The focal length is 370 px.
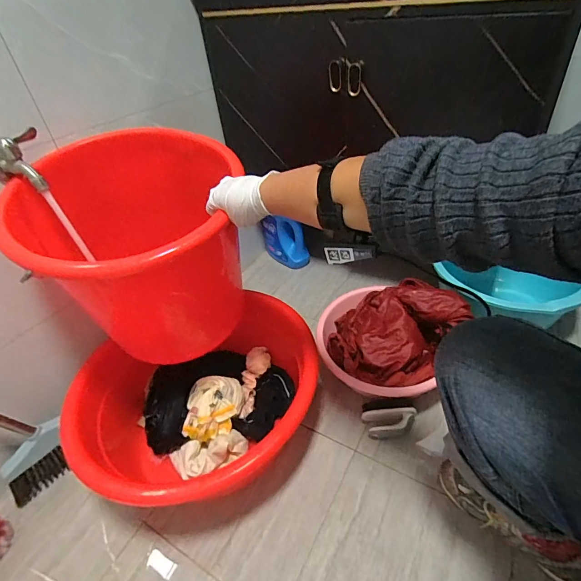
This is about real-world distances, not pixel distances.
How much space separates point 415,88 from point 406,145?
51.6cm

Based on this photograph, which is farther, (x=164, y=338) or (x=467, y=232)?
(x=164, y=338)

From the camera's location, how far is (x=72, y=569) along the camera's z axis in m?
0.665

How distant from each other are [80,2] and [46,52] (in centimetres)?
11.5

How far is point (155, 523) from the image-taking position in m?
0.696

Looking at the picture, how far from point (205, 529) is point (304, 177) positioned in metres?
0.634

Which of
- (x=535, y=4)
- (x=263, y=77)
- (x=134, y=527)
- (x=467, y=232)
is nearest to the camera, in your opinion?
(x=467, y=232)

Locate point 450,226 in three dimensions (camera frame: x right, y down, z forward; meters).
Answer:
(0.133, -0.054, 0.291)

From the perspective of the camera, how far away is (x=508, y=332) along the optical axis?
0.396 meters

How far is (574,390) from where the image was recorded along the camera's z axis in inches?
13.61

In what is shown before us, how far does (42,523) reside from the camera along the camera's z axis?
71.7 cm

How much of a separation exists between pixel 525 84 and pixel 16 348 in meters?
1.053

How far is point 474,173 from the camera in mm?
279

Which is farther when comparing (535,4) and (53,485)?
(53,485)

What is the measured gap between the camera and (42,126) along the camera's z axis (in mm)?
640

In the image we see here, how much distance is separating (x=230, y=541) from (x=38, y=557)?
0.332 m

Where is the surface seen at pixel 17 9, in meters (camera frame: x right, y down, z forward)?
(-0.420, -0.437, 0.568)

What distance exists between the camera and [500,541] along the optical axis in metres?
0.602

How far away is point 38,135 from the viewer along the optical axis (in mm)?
640

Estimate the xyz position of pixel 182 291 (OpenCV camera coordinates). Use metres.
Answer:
(-0.218, -0.001, 0.761)

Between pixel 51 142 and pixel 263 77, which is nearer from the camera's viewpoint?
pixel 51 142

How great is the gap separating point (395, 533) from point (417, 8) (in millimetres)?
904

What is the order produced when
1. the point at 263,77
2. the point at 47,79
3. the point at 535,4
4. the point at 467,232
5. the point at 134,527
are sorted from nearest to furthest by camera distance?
the point at 467,232 < the point at 535,4 < the point at 47,79 < the point at 134,527 < the point at 263,77
